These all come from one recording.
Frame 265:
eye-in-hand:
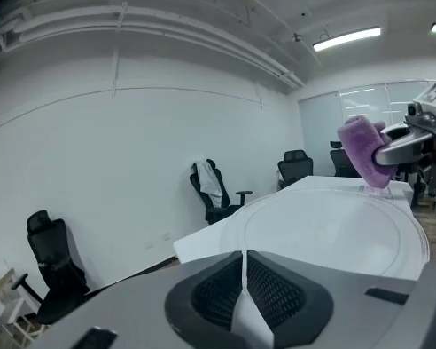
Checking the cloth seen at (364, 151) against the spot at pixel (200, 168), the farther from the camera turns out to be the spot at pixel (200, 168).
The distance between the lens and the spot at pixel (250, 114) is 7.6ft.
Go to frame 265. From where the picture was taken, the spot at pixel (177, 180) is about 5.4ft away.
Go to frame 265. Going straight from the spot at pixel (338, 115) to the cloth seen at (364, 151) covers 11.6ft.
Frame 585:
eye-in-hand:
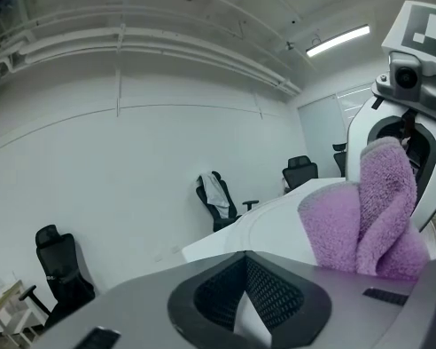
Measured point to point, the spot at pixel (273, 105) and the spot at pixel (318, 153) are 5.4ft apart.
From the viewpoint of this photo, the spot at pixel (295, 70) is 9.0ft away.
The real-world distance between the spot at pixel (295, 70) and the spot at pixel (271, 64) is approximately 2.6ft.
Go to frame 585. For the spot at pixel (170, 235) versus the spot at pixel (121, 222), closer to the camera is the spot at pixel (121, 222).
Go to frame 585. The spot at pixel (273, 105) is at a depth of 9.4ft.
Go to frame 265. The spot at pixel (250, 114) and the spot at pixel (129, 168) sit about 6.9ft from each other.
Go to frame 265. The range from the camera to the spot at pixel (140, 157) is 4.7ft.
